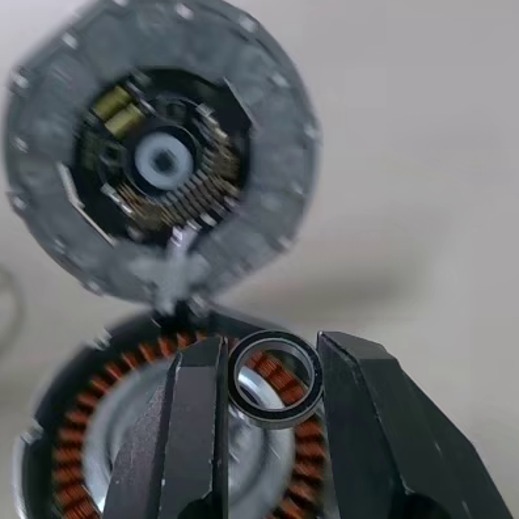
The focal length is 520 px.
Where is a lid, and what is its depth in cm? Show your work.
Pixel: (161, 126)
Opposite edges: (64, 28), (259, 267)
Apparent size = √((259 - 64)² + (267 - 28)²) = 308 px
True size ≈ 8.8 cm
Depth = focal length × true size / apparent size = 520 × 8.8 / 308 = 14.9 cm
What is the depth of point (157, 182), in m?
0.16
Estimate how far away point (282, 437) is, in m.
0.14
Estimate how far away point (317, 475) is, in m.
0.14
